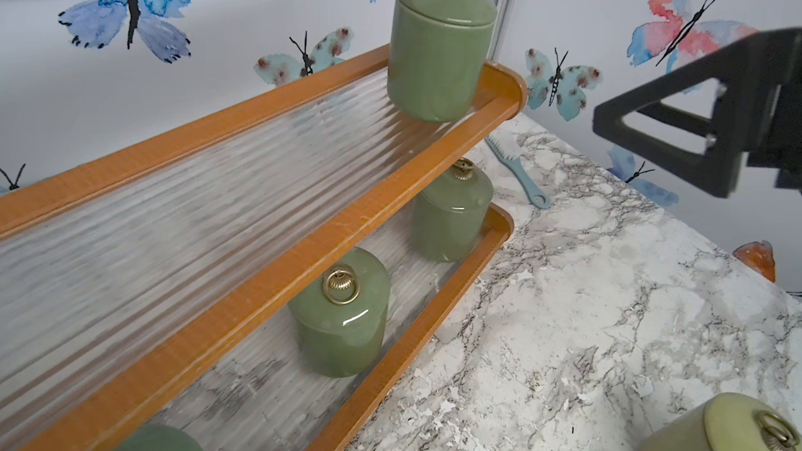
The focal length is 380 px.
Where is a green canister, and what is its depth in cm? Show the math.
Location: (445, 12)
Opposite edges: (391, 33), (486, 54)
Size in the image = √((486 - 391)² + (54 - 33)²) = 97 px
Physical size ≈ 7.0 cm
Distance = focal length · physical size / size in the image = 380 · 7.0 / 97 = 27.4 cm
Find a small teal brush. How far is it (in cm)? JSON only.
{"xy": [505, 149], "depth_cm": 59.4}
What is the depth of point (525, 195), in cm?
53.2
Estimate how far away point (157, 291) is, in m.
0.183
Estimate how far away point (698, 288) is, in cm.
47.0
